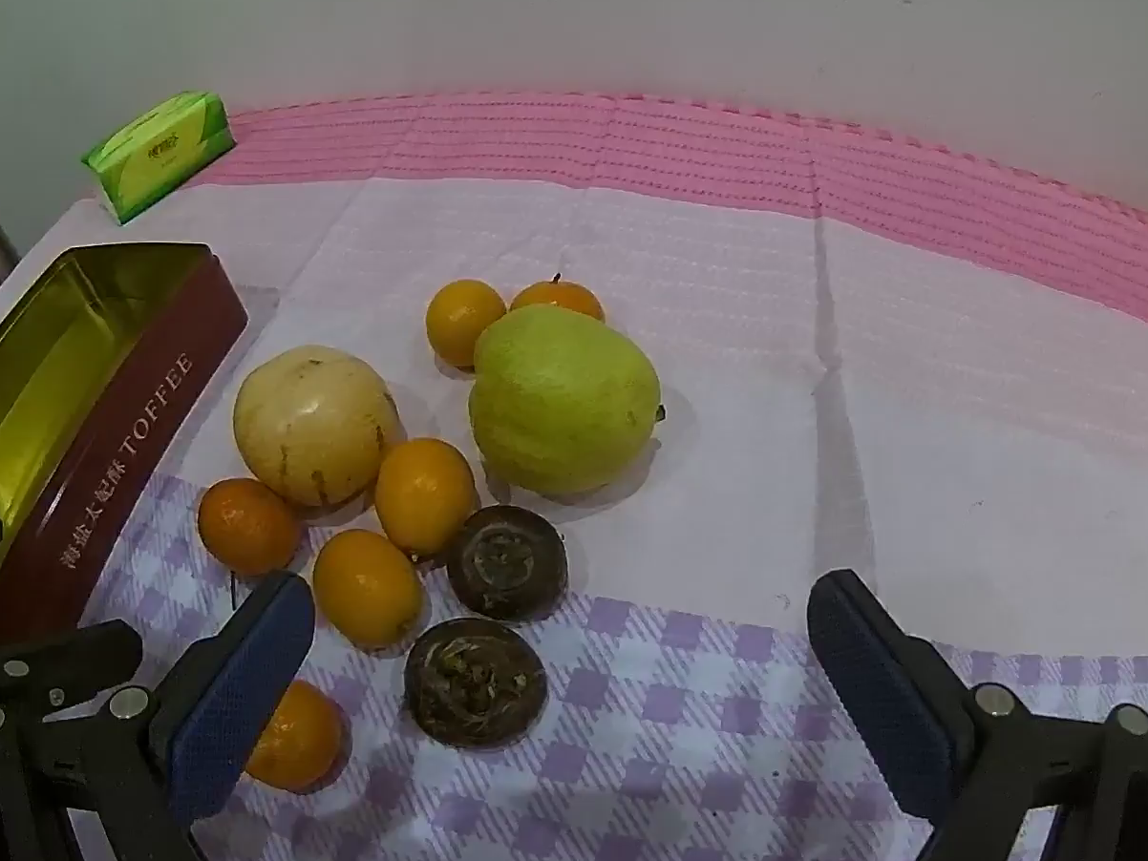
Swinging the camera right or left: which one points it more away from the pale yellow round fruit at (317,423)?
Right

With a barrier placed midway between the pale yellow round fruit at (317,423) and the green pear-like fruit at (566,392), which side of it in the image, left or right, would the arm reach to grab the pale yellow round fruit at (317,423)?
Left

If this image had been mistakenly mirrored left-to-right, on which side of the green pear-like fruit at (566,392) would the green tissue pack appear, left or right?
Right

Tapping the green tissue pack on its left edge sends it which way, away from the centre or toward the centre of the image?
Toward the centre

